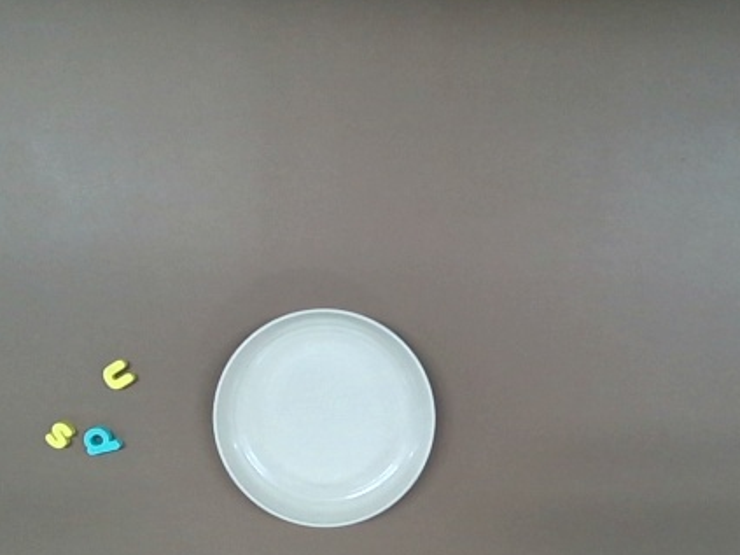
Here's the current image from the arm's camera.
the plate at (324, 408) span across:
198 millimetres
